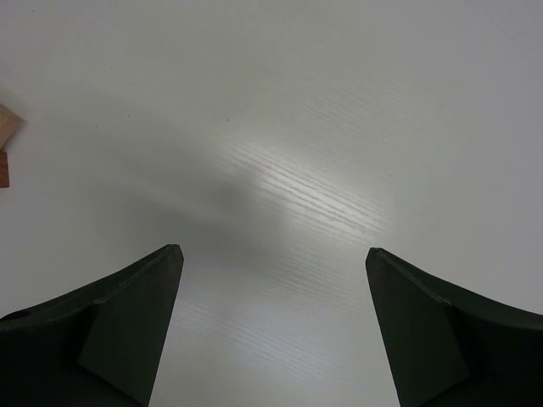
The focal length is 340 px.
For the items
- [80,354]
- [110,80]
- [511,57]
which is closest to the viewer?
[80,354]

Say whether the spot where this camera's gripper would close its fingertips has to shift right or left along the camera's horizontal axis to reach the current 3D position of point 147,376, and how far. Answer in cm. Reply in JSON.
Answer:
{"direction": "left", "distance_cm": 4.1}

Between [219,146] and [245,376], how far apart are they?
212mm

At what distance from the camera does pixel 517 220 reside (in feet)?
1.060

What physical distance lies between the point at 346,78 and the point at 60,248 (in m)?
0.289

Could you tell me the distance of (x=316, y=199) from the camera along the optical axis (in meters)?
0.302

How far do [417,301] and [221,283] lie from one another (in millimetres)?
226

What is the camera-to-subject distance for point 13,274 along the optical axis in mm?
281

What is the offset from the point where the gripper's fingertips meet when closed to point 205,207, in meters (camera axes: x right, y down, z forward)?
(-0.060, -0.022, 0.144)

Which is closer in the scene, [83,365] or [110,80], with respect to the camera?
[83,365]

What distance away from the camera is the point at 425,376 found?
0.092m

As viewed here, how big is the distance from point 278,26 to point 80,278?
0.278m

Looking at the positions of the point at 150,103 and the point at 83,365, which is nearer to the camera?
the point at 83,365

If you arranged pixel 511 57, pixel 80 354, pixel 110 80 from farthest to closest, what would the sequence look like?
pixel 511 57
pixel 110 80
pixel 80 354

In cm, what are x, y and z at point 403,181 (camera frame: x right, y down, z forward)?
(11.6, -2.5, 30.9)

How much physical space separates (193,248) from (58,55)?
0.637 ft

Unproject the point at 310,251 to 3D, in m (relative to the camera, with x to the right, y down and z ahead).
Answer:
(0.030, 0.040, 0.305)

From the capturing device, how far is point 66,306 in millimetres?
82

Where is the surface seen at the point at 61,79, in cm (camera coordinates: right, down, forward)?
(-17.9, -10.6, 27.3)

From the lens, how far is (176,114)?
284mm

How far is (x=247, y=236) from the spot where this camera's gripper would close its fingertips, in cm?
15.1

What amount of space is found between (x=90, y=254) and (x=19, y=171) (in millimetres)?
90

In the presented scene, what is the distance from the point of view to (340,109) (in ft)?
0.977

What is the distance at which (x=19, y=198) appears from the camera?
0.908 ft

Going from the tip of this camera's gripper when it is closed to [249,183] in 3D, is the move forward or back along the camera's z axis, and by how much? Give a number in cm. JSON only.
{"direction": "forward", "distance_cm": 14.6}

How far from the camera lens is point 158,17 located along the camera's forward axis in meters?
0.276

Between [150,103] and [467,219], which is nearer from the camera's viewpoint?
[150,103]
